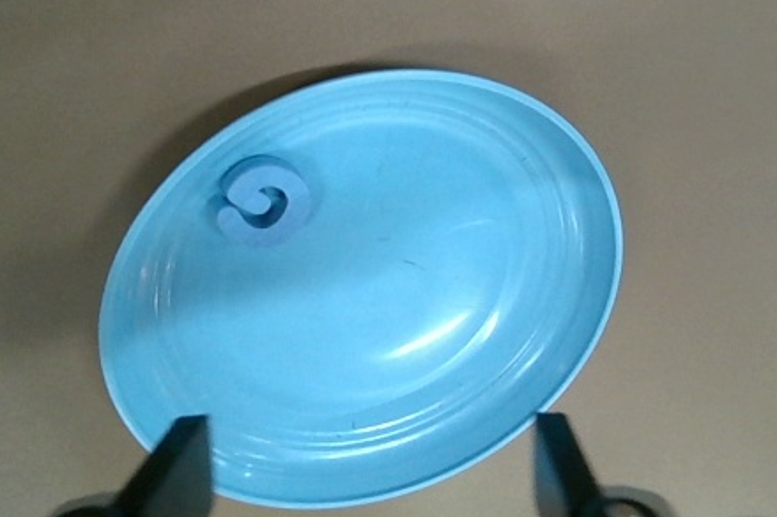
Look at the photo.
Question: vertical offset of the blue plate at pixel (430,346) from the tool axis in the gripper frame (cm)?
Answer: 2.3 cm down

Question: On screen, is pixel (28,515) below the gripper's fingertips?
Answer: yes

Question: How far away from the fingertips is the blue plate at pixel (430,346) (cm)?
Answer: 13.4 cm

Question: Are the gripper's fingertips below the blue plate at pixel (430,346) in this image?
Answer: yes

